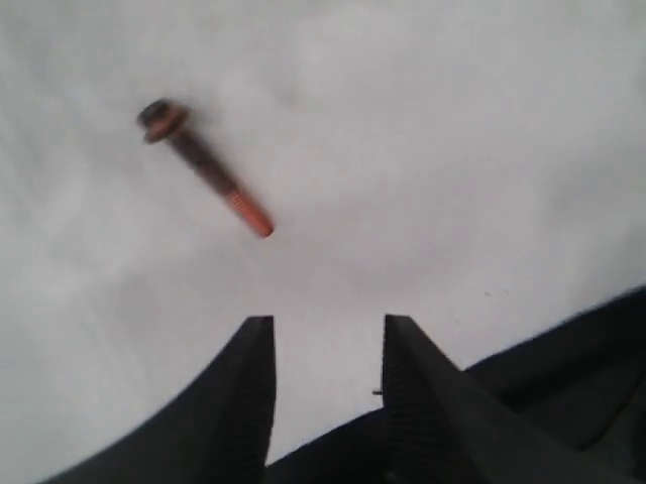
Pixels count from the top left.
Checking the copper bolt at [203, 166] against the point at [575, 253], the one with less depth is the copper bolt at [203, 166].
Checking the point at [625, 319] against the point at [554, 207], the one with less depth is the point at [554, 207].
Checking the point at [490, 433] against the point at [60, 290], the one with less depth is the point at [490, 433].
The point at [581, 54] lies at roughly 256 mm from the camera.
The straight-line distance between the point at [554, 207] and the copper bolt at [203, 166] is 197 mm.
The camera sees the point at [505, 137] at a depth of 255 mm.
